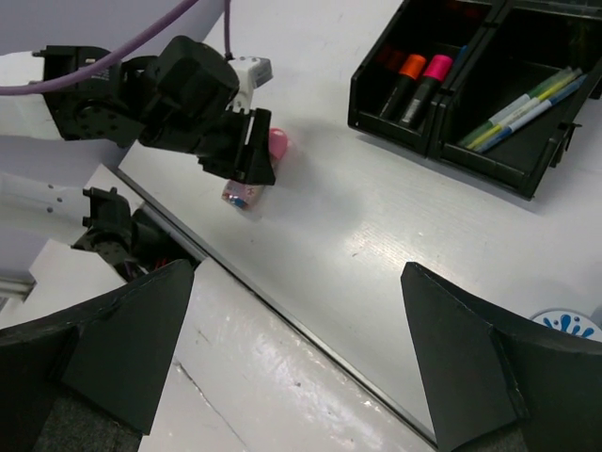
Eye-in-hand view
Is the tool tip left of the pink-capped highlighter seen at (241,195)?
Nope.
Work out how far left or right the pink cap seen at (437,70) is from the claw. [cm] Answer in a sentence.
Taken left-right from the claw, the pink cap seen at (437,70) is located 16.9 cm to the right.
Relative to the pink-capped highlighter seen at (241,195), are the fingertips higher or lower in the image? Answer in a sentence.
In the image, the fingertips appear lower than the pink-capped highlighter seen at (241,195).
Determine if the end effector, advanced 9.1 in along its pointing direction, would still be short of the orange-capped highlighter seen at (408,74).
Yep.
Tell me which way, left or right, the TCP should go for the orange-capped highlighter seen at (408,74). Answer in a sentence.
From the hand's current position, the orange-capped highlighter seen at (408,74) is to the right.
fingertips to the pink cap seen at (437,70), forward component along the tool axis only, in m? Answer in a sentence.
The pink cap seen at (437,70) lies ahead of the gripper tips, along the gripper axis, by 0.375 m.
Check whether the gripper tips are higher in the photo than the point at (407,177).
Nope.
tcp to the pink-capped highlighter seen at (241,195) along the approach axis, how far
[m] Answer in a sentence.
Counting only the direction the gripper points, the pink-capped highlighter seen at (241,195) is ahead of the jaw tips by 0.292 m.
